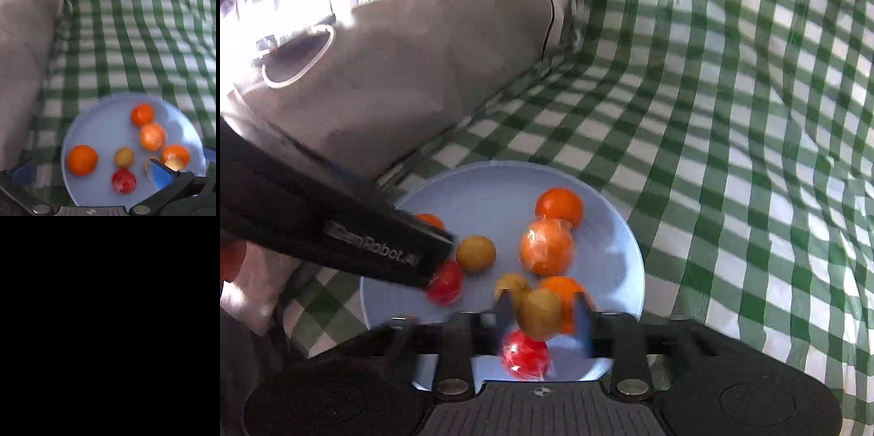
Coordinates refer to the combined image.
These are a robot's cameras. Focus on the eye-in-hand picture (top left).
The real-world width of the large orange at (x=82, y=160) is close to 3.6cm.
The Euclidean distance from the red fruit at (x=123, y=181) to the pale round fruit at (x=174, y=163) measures 6.9cm.
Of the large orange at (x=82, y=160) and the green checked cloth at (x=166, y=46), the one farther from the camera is the green checked cloth.
